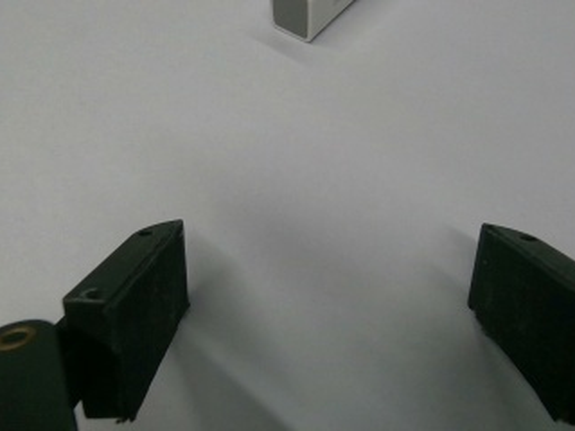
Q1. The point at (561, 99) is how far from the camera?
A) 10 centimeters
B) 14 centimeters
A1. B

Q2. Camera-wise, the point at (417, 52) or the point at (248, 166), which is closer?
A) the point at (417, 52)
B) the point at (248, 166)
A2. B

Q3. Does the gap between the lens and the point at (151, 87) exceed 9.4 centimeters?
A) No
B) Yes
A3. B

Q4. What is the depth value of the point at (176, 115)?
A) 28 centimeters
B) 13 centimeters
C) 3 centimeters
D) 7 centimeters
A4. B

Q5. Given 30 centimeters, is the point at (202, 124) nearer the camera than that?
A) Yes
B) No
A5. A

